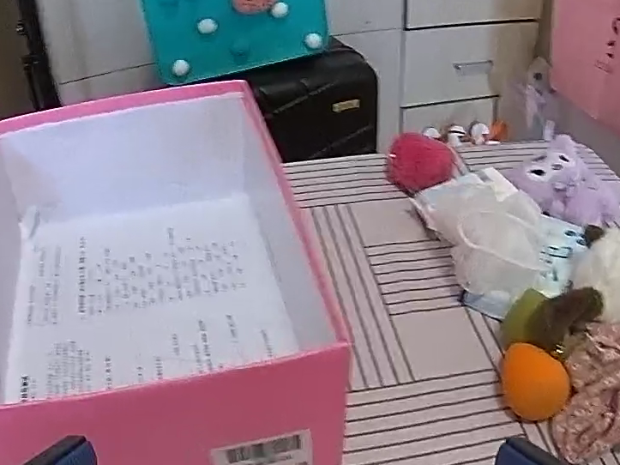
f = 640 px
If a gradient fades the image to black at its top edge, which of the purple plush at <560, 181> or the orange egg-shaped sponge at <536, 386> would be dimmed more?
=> The purple plush
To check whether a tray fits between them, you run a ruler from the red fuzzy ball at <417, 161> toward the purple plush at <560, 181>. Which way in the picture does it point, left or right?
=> Right
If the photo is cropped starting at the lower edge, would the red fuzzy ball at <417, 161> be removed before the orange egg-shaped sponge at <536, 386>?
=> No
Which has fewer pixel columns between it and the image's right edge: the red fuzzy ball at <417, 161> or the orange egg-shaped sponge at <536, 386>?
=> The orange egg-shaped sponge
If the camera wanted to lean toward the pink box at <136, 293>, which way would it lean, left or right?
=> Left
